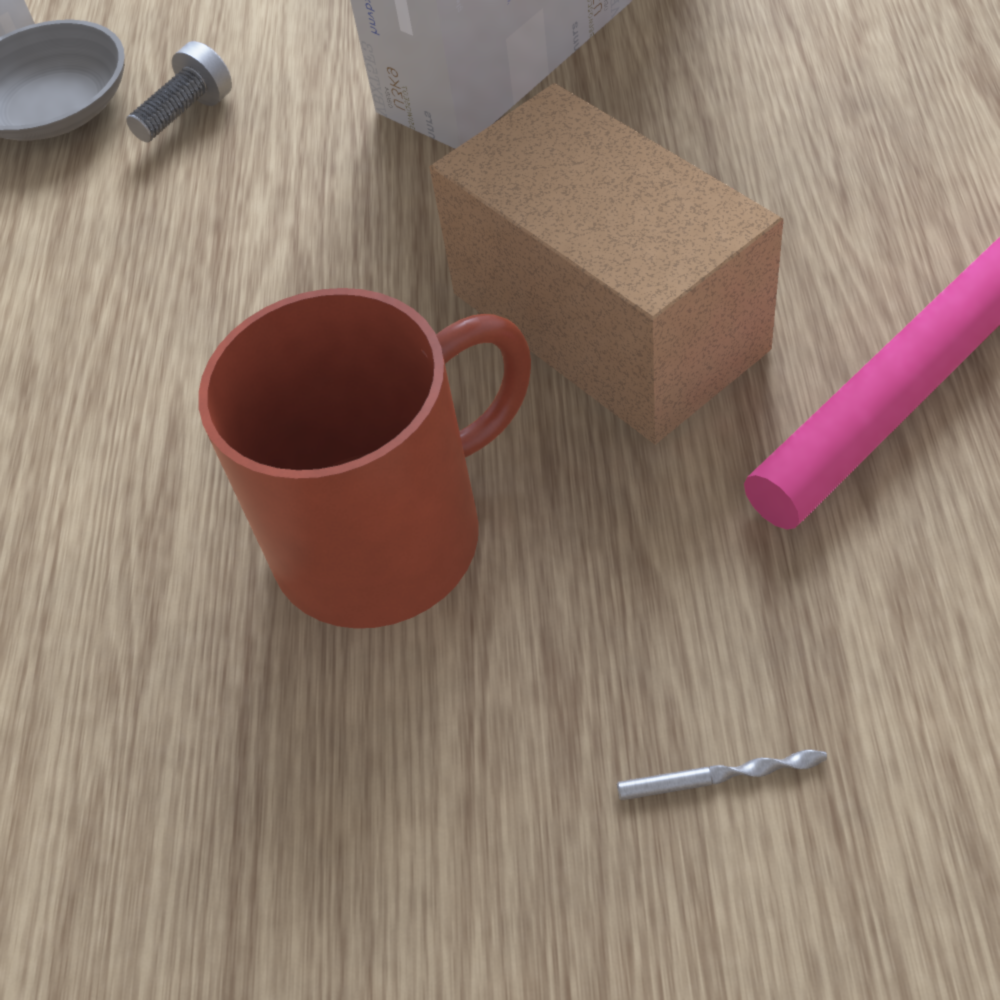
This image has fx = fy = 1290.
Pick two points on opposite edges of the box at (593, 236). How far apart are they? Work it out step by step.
Actual size ≈ 14.4 cm
Endpoints: (466, 141), (757, 360)
Apparent size = √((757 - 466)² + (360 - 141)²) = 364 px
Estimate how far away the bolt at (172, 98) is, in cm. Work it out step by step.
Actual size ≈ 5.7 cm
Endpoints: (134, 133), (220, 57)
Apparent size = √((220 - 134)² + (133 - 57)²) = 115 px
Depth = focal length · actual size / apparent size = 1290 · 5.7 / 115 = 63.9 cm
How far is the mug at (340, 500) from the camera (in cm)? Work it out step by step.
Actual size ≈ 12.0 cm
Endpoints: (318, 619), (381, 293)
Apparent size = √((381 - 318)² + (619 - 293)²) = 332 px
Depth = focal length · actual size / apparent size = 1290 · 12.0 / 332 = 46.6 cm
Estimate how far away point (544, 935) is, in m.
0.397
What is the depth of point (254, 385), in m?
0.451
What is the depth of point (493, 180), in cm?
49.3
